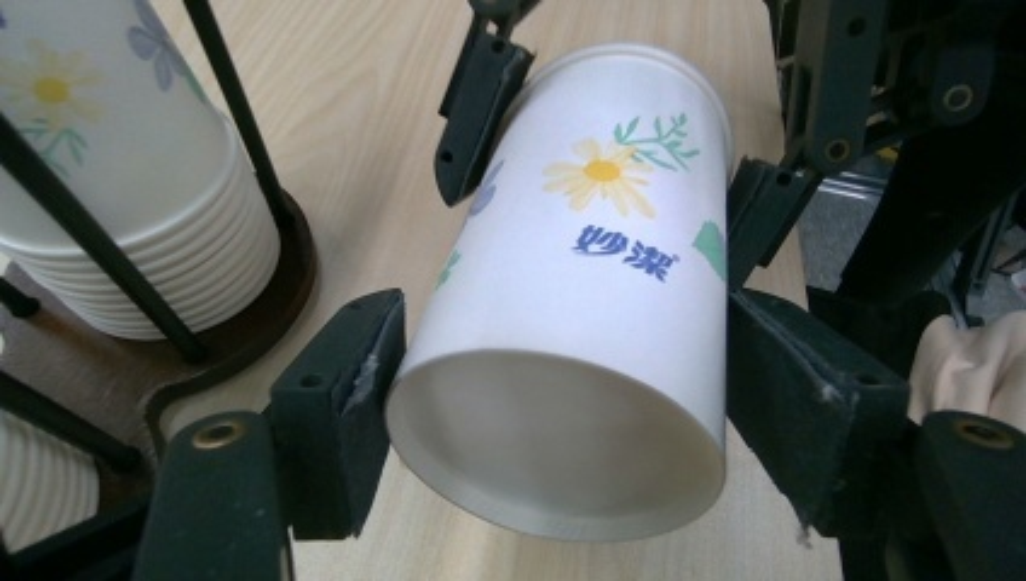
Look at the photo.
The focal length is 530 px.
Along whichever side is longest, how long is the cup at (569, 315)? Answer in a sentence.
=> At its longest, the cup at (569, 315) measures roughly 0.101 meters.
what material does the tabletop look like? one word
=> wood
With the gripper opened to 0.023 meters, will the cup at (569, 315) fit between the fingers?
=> No.
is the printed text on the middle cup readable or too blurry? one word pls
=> readable
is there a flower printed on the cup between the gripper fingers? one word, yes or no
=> yes
